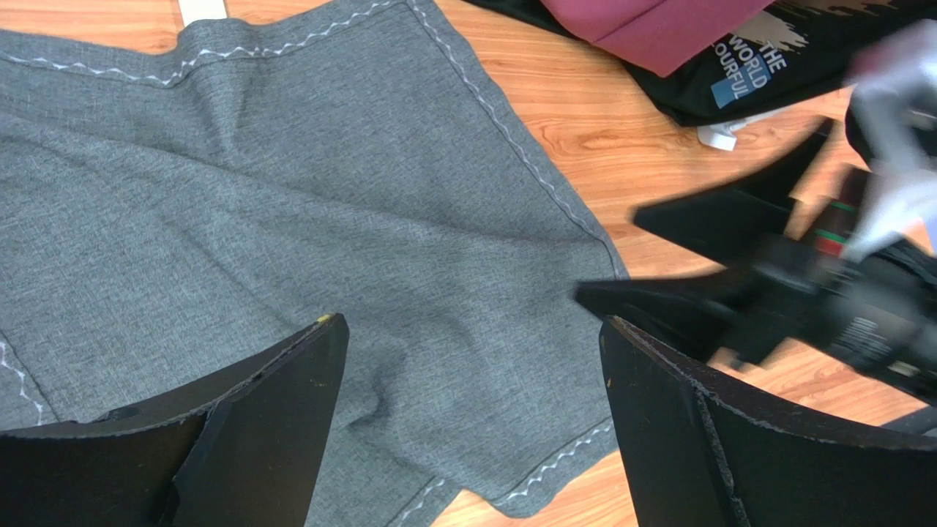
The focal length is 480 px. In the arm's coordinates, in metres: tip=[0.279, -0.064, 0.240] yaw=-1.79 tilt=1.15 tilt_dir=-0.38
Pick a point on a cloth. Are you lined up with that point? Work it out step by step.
Cloth: pixel (329, 209)
Where the gripper would land if it went straight down: (371, 362)
Gap right in the image: about -0.040 m
Gap up in the image: about 0.116 m
Image right, in the arm's axes = (cos(yaw), sin(yaw)) = (cos(-1.79), sin(-1.79)) = (-0.217, -0.976)
Image up, in the arm's axes = (-sin(yaw), cos(yaw)) = (0.976, -0.217)
Move = gap right * image right + gap up * image up = -0.040 * (-0.217, -0.976) + 0.116 * (0.976, -0.217) = (0.122, 0.014) m
Target = tip + move = (0.279, -0.064) + (0.122, 0.014) = (0.401, -0.050) m
Distance to move = sqrt(0.122^2 + 0.014^2) = 0.123 m
Lined up (within 0.02 m)? 0.123 >= 0.02, so no
